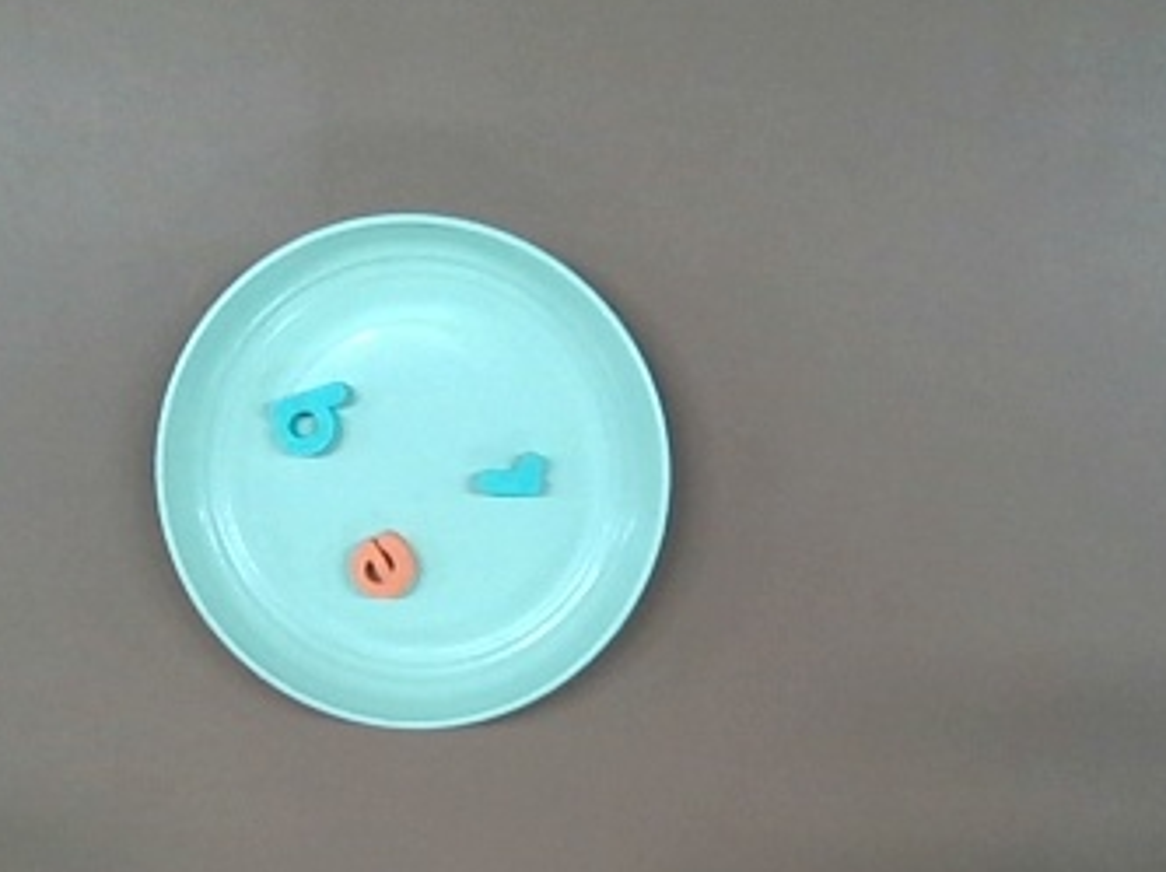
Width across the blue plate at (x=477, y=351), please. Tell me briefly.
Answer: The blue plate at (x=477, y=351) is roughly 19.8 cm across.
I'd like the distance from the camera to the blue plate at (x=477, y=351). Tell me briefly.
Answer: The camera is separated from the blue plate at (x=477, y=351) by 53.2 cm.
